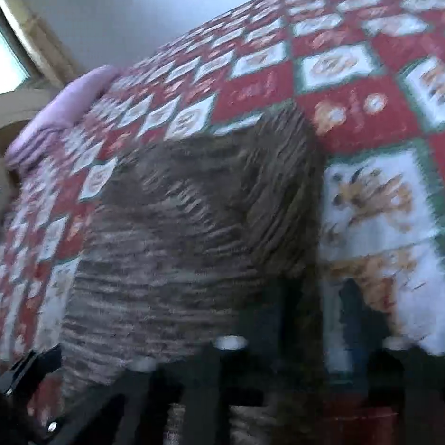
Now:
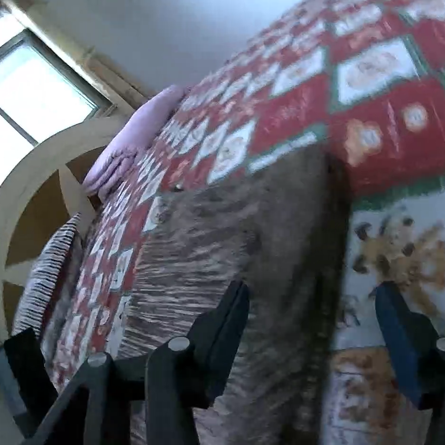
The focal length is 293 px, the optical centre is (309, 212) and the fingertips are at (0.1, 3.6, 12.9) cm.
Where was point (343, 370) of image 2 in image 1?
[337, 280]
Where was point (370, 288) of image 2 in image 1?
[349, 217]
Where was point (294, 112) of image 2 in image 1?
[258, 91]
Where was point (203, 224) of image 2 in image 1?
[181, 167]
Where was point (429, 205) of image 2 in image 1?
[393, 162]
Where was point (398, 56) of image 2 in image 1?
[358, 57]
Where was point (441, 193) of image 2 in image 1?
[402, 154]
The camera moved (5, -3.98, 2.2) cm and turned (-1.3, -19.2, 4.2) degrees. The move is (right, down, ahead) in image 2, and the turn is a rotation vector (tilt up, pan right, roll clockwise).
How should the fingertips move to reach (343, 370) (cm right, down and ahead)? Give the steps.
Same point in image 1: (337, 280)
Lens distortion: large, but it mostly cancels out here
With the camera's turn undone = (337, 280) rotated by (1.3, 19.2, -4.2) degrees = (448, 273)
Parallax in x = 448 - 343 = 105 px
Pixels from centre = 448 - 309 = 139 px
Depth = (focal length * move right - pixels from centre * move ahead) / parallax = (293 * 5 - 139 * 2.2) / 105 = (1465 - 305.8) / 105 = 1159.2 / 105 = 11.0 cm
Right of the camera ~ 1.4 cm
Down from the camera ~ 6.7 cm
Offset = (right, down, depth) - fingertips = (1.4, 6.7, 11.0) - (0.1, 3.6, 12.9) = (1.3, 3.1, -1.9) cm
Between the fingers? no
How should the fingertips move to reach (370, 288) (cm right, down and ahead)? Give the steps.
Same point in image 1: (349, 217)
Lens distortion: small
With the camera's turn undone = (349, 217) rotated by (1.3, 19.2, -4.2) degrees = (458, 203)
Parallax in x = 458 - 370 = 88 px
Pixels from centre = 458 - 309 = 149 px
Depth = (focal length * move right - pixels from centre * move ahead) / parallax = (293 * 5 - 149 * 2.2) / 88 = (1465 - 327.8) / 88 = 1137.2 / 88 = 12.9 cm
Right of the camera ~ 2.8 cm
Down from the camera ~ 3.4 cm
Offset = (right, down, depth) - fingertips = (2.8, 3.4, 12.9) - (0.1, 3.6, 12.9) = (2.7, -0.2, 0.0) cm
Between the fingers? maybe
